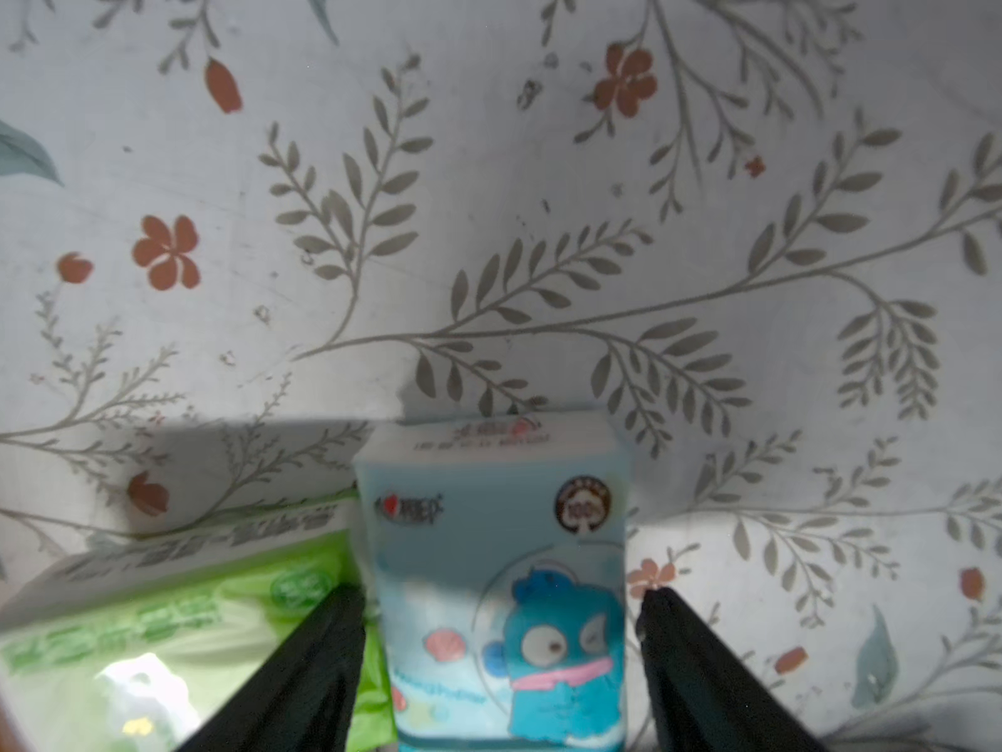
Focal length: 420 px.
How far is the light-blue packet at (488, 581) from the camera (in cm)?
8.2
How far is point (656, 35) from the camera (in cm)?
8.8
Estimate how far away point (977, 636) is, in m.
0.122
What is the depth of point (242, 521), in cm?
11.2
